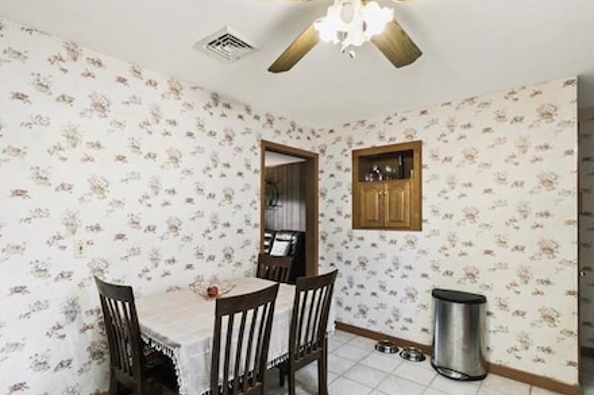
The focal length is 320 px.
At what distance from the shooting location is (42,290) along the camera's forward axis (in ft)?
5.64

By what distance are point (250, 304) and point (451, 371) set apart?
210 cm

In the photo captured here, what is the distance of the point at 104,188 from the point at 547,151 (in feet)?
10.4

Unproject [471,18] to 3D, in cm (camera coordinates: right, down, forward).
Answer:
(88, -90, 171)

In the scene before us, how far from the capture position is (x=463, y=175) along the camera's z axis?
2858 mm

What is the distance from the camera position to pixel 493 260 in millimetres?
2680

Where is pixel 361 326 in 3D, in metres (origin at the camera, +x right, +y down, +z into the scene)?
(0.68, 1.41, 3.39)

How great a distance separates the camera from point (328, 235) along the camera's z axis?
371cm

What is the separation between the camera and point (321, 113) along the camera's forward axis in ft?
10.8

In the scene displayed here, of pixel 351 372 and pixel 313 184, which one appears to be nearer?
pixel 351 372

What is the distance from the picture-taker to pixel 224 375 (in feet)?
4.64

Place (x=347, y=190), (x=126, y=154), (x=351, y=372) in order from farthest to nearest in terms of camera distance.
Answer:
(x=347, y=190), (x=351, y=372), (x=126, y=154)

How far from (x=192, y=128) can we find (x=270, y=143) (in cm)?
91

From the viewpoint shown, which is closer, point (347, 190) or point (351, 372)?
point (351, 372)

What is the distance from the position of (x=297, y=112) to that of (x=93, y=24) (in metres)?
1.86

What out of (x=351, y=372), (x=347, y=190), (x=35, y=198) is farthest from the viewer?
(x=347, y=190)

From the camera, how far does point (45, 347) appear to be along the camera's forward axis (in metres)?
1.71

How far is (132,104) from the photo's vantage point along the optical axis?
7.22ft

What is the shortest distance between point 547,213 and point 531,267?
1.41ft

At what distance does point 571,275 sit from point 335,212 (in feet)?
6.80

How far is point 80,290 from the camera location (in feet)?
6.12

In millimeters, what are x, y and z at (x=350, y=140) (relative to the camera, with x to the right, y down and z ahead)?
(581, -614, 3606)

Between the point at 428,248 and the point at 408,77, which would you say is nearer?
the point at 408,77
